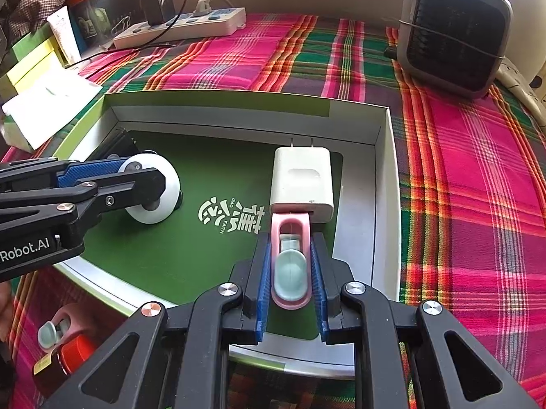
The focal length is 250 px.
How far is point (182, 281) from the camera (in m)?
0.119
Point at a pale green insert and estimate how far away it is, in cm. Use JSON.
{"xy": [290, 263], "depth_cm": 10.4}
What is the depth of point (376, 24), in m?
0.350
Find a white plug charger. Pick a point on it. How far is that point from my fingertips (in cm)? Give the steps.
Where the fingertips would meet: at (290, 246), depth ~ 12.9 cm
White plug charger: at (302, 185), depth ~ 12.9 cm
Ahead = object depth - fingertip depth = 12.9 - 12.9 = 0.0 cm
Right of the fingertips ~ 0.6 cm
Down from the fingertips ~ -3.2 cm
Total distance = sqrt(ahead**2 + right**2 + down**2) = sqrt(0.0**2 + 0.6**2 + (-3.2)**2) = 3.3 cm
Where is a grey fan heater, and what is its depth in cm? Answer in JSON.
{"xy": [453, 29], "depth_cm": 17.3}
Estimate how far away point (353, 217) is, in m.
0.140
